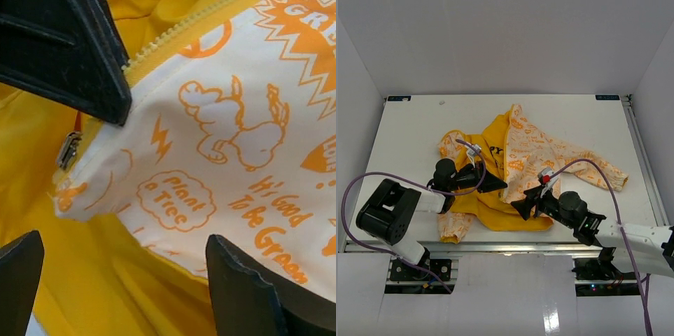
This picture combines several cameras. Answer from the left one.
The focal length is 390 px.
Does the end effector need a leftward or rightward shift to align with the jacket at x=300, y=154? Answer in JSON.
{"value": "right"}
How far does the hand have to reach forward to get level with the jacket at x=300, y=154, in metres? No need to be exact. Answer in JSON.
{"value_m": 0.05}
